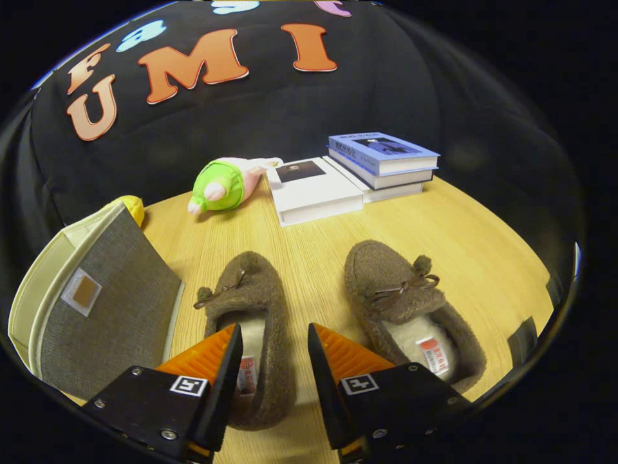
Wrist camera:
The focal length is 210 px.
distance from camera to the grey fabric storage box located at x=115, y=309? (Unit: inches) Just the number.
5
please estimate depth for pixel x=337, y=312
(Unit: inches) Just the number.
9
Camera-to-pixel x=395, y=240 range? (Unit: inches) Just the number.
12
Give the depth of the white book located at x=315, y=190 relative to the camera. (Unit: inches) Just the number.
16
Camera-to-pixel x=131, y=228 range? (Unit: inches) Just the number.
7
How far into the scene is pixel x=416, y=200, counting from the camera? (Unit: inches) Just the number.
16
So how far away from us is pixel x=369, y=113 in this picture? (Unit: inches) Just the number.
25
